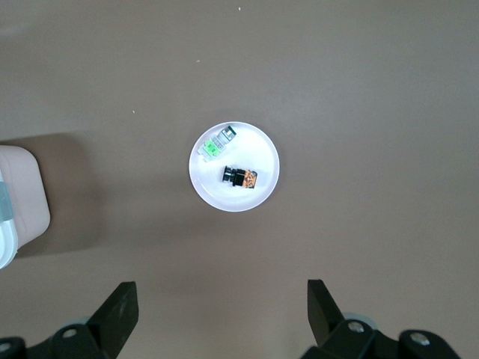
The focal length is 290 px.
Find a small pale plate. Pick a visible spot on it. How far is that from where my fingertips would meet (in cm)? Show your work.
Where the fingertips would meet: at (222, 286), depth ≈ 16.4 cm
Small pale plate: at (255, 146), depth ≈ 60.0 cm
Ahead = object depth - fingertip depth = 60.0 - 16.4 = 43.6 cm
Right of the fingertips ≈ 4.1 cm
Down from the fingertips ≈ -12.9 cm
Distance = √(ahead² + right² + down²) = √(43.6² + 4.1² + (-12.9)²) = 45.7 cm
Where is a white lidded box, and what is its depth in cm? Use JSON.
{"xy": [19, 197], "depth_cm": 51.9}
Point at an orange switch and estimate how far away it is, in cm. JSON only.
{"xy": [240, 177], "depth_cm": 58.4}
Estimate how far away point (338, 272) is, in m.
0.64
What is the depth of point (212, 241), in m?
0.63
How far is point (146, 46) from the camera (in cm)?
57.6
